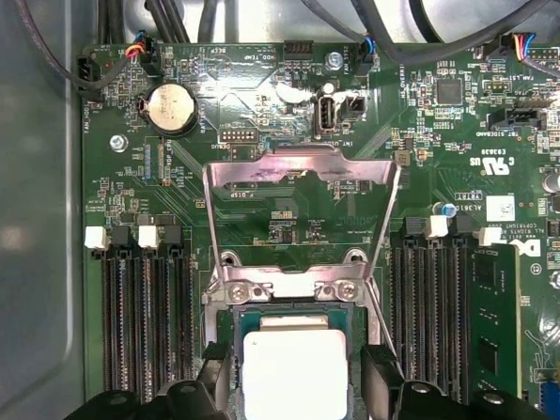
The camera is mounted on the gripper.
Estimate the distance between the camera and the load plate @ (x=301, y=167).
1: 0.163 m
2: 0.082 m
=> 1
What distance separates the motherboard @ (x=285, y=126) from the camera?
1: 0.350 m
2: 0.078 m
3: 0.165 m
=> 3
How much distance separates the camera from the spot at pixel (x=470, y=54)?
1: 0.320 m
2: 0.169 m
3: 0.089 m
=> 2
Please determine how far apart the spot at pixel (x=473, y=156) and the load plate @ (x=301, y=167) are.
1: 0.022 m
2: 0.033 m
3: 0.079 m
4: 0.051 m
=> 3
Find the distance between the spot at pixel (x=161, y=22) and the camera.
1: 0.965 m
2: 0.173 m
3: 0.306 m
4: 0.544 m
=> 2
